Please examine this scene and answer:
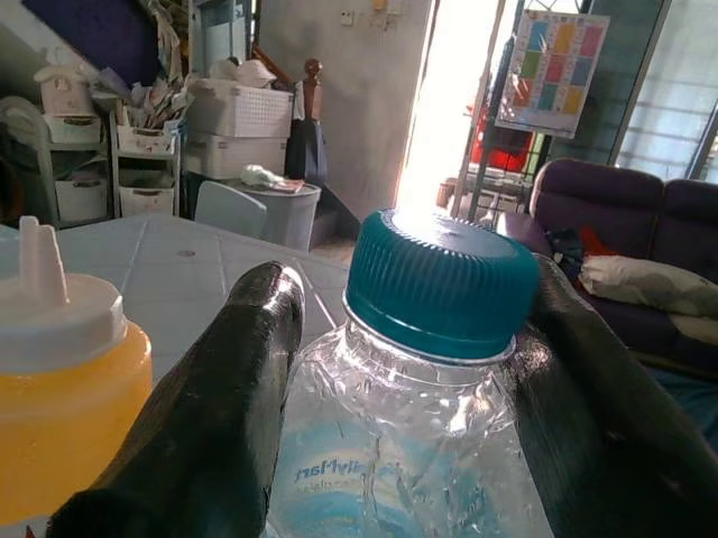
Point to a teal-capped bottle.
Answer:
[432, 371]

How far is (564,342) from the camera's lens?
0.069 metres

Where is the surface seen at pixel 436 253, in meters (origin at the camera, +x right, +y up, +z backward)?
(0.011, 0.001, -0.066)

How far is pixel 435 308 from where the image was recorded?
0.220 ft

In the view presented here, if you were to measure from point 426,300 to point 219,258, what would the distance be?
59.1 centimetres

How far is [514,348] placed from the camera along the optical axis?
8.1cm

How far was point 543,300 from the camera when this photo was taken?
78 millimetres

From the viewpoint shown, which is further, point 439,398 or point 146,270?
point 146,270

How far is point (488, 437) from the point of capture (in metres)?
0.086

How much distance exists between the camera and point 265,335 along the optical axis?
3.15 inches

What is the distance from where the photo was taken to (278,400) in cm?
7.5

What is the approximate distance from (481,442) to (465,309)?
0.035m

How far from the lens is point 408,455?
8.9 centimetres

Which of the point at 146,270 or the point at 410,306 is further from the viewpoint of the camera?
the point at 146,270

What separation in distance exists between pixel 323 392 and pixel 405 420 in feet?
0.056

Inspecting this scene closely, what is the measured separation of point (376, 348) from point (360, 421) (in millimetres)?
19

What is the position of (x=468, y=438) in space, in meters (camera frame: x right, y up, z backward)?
(0.021, -0.034, -0.086)
